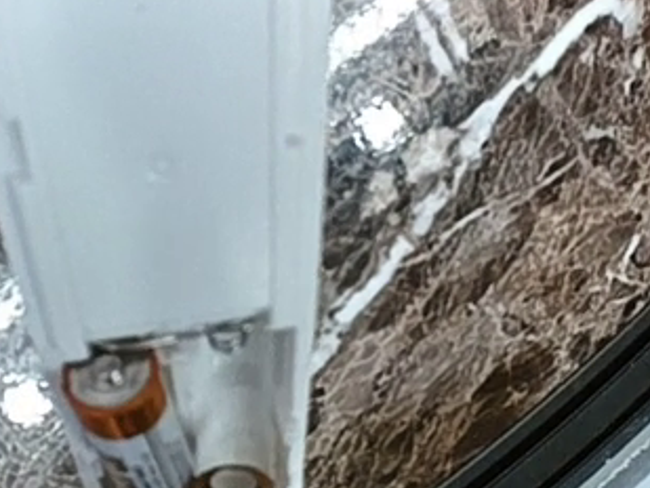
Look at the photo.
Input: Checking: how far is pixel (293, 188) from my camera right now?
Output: 6.3cm
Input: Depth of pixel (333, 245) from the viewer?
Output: 15.5cm
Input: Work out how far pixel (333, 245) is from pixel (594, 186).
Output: 7.6cm
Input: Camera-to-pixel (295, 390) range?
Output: 8.2cm
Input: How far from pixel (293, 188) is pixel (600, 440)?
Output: 21.6cm
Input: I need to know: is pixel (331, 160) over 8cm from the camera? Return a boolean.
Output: true
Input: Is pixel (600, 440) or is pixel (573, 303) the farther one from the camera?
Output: pixel (600, 440)
